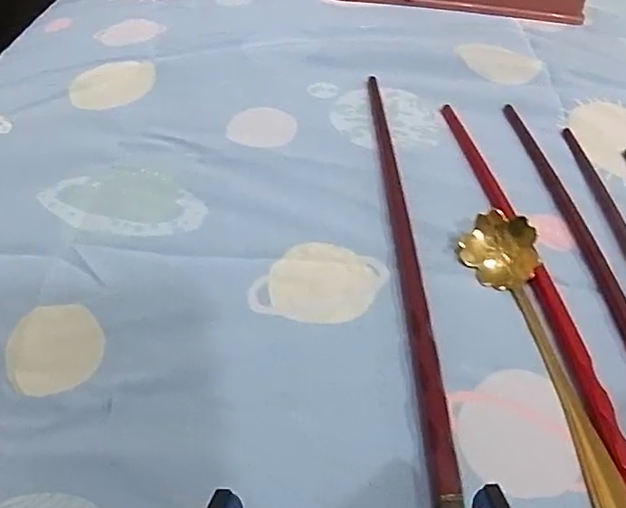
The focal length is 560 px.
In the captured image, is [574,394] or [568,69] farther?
[568,69]

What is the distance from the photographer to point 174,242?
0.618ft

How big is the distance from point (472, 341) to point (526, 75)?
7.04 inches

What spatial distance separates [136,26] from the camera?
0.304 m

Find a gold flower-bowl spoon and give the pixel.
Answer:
(494, 241)

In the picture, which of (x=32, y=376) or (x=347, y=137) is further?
(x=347, y=137)

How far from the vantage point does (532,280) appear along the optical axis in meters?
0.180

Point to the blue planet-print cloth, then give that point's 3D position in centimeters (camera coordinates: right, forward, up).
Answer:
[82,327], at (-7.3, 16.5, -2.1)

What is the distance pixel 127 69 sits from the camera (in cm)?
26.8

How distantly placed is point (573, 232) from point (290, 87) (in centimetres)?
14.1

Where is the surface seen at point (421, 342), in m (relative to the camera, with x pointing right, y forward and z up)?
(0.033, 0.164, -0.026)

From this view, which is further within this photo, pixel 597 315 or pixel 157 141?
pixel 157 141

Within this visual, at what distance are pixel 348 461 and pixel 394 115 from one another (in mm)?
158

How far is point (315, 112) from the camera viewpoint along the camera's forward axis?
24.1 cm

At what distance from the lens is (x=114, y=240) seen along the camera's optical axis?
0.620ft

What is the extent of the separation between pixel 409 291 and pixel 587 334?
0.204ft

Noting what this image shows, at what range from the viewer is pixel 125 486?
13.2 cm

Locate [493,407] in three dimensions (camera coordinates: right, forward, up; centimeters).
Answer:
(5.2, 15.0, -4.3)

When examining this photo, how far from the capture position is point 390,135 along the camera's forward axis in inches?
9.08
